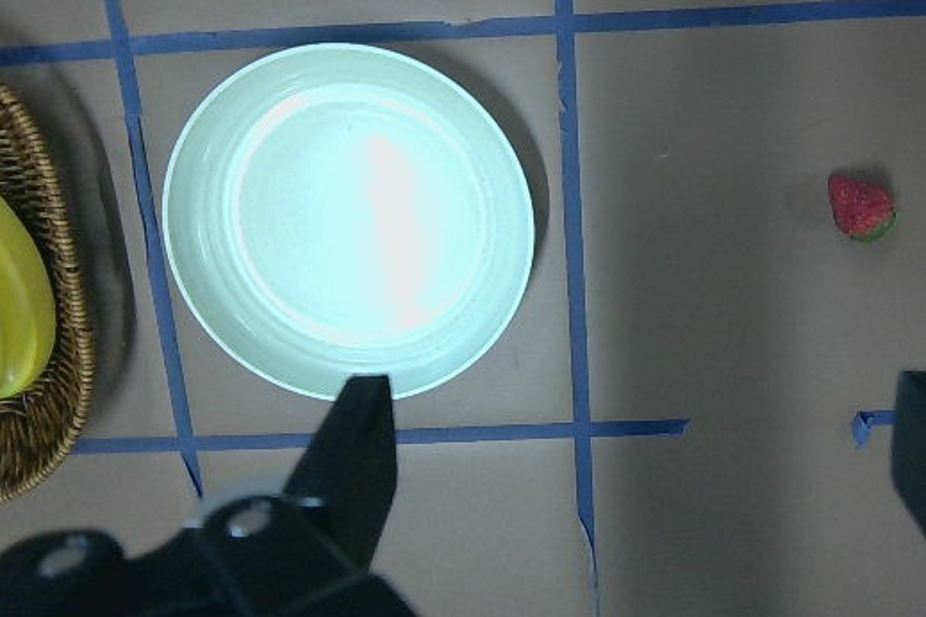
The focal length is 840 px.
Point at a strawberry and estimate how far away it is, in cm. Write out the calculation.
Position in the image: (862, 204)
Endpoints: (830, 203), (894, 219)
Size in the image = √((894 - 830)² + (219 - 203)²) = 66 px
Physical size ≈ 3.3 cm
Distance = focal length · physical size / size in the image = 840 · 3.3 / 66 = 42.0 cm
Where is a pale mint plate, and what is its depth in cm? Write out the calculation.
Position in the image: (350, 234)
Endpoints: (163, 221), (532, 221)
Size in the image = 532 - 163 = 369 px
Physical size ≈ 19.8 cm
Distance = focal length · physical size / size in the image = 840 · 19.8 / 369 = 45.1 cm
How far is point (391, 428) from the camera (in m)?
0.146
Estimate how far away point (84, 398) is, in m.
0.454
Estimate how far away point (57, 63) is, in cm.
44.9
